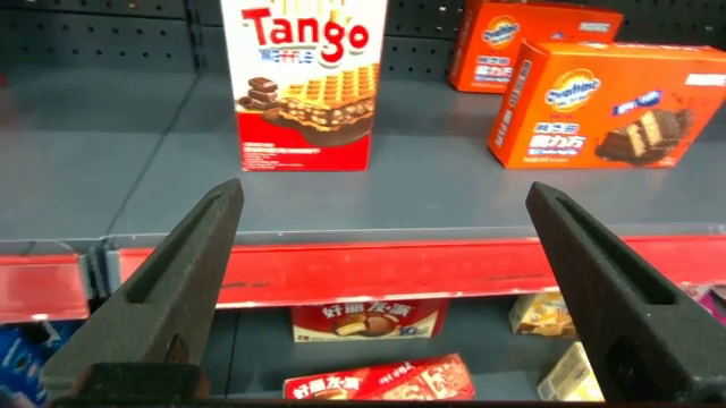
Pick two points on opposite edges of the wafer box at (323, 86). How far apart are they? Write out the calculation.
Physical size: about 10.6 cm
Edge pixels: (233, 86), (377, 86)
Size in the image = 377 - 233 = 144 px
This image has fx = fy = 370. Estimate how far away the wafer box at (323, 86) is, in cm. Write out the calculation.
Depth = focal length * physical size / size in the image = 370 * 10.6 / 144 = 27.2 cm
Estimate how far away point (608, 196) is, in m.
0.311
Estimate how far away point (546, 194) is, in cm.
11.7
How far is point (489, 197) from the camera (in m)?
0.296
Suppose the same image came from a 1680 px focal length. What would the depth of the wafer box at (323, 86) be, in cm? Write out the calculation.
Depth = focal length * physical size / size in the image = 1680 * 10.6 / 144 = 123.7 cm
